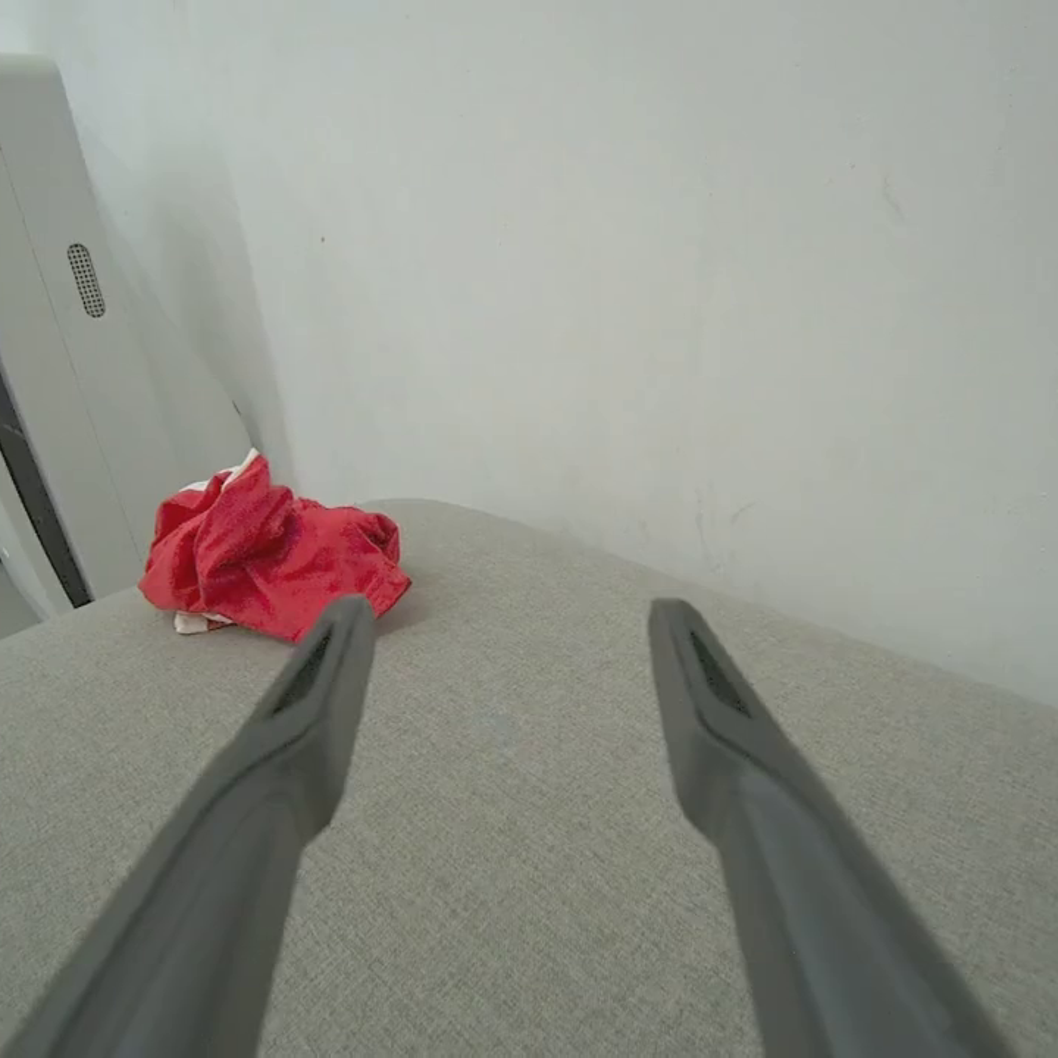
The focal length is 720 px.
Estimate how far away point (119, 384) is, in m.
0.955
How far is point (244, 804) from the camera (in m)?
0.075
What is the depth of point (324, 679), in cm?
9.2
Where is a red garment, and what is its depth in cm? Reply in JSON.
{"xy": [260, 553], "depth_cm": 43.3}
